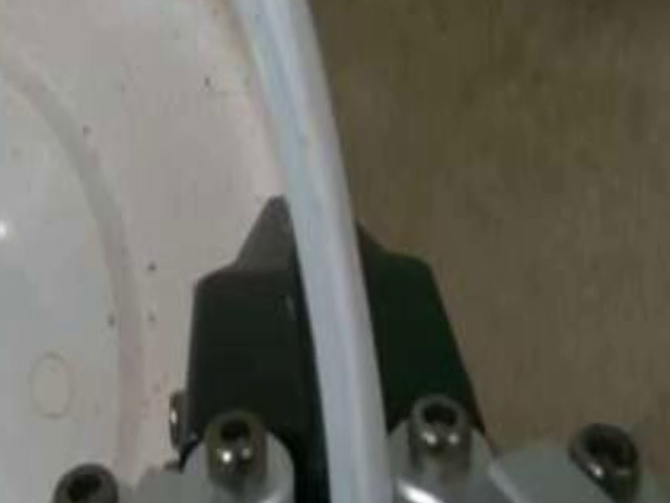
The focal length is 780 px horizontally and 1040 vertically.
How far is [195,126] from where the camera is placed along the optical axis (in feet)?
0.624

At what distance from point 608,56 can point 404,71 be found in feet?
0.518

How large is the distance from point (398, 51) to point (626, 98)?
0.587ft

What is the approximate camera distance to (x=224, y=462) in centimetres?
9.5

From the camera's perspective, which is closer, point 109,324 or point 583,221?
point 109,324

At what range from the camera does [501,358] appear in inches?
26.62

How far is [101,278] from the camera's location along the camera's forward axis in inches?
7.70

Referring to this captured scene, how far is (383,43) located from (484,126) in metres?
0.099

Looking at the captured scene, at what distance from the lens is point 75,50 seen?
0.191 m

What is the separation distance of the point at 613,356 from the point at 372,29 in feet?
0.905

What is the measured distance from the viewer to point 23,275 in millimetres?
195

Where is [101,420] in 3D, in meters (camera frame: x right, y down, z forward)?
(-0.060, 0.033, 0.196)

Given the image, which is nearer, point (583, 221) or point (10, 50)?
point (10, 50)

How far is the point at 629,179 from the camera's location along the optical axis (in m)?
0.637

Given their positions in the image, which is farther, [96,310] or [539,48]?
[539,48]

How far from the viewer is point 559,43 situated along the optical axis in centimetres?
64.2

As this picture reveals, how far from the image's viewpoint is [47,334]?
0.196 metres

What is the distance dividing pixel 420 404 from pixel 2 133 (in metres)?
0.138

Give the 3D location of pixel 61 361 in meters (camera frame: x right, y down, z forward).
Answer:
(-0.071, 0.021, 0.196)

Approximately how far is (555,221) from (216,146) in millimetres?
504

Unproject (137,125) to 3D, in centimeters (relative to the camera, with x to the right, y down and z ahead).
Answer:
(-5.0, -2.4, 19.2)
